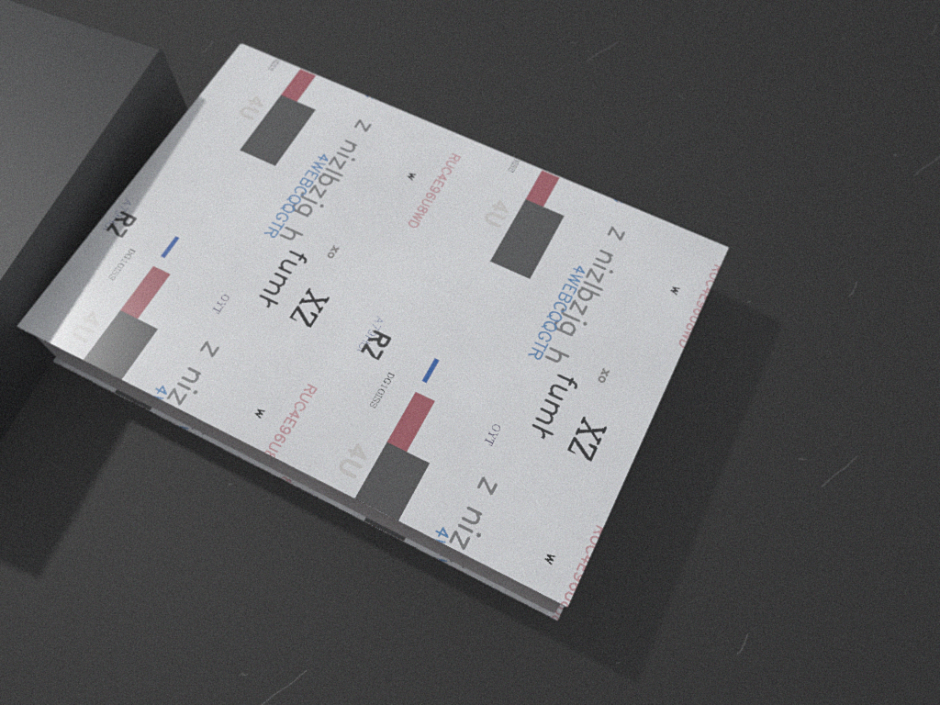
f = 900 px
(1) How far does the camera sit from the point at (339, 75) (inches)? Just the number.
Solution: 16.2
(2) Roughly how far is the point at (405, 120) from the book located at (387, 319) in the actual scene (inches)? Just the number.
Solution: 3.5
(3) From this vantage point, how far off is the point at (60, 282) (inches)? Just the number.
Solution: 13.0
